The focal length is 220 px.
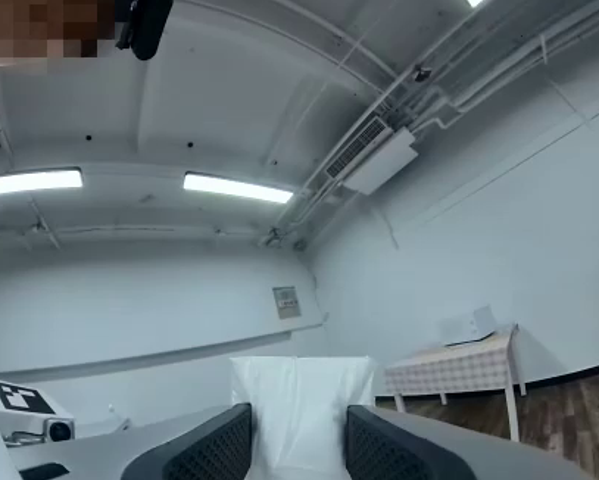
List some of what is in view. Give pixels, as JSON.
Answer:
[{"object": "tissue", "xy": [296, 405]}]

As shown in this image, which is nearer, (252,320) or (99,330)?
(99,330)

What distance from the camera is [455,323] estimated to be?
1524 mm

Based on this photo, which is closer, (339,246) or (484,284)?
(484,284)

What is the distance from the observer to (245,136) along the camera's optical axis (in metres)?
2.380

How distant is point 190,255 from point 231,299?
86.4 centimetres

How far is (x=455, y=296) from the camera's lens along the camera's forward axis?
79.85 inches

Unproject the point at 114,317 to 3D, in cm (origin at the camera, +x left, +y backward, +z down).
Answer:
(220.2, -202.9, 78.8)

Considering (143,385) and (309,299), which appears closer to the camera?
(143,385)

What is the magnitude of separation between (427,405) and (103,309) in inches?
158.34

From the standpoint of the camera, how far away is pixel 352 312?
3.148m

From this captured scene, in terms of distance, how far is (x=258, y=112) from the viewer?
219.8cm

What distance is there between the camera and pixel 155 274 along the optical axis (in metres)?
2.558

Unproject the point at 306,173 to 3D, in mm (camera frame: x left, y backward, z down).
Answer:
(-101, -3119, -932)

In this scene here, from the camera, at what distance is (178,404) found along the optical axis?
1913 mm

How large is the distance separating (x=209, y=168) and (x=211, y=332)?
1.991m

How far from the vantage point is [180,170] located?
7.079 feet

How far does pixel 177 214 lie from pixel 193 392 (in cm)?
227.9
